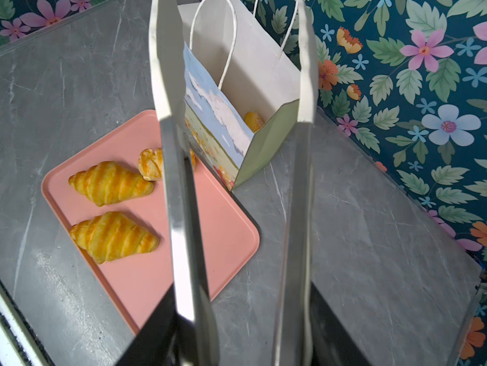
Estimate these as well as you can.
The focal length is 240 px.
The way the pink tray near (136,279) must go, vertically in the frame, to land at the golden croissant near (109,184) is up.
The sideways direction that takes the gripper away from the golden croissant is right.
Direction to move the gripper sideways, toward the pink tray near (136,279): left.
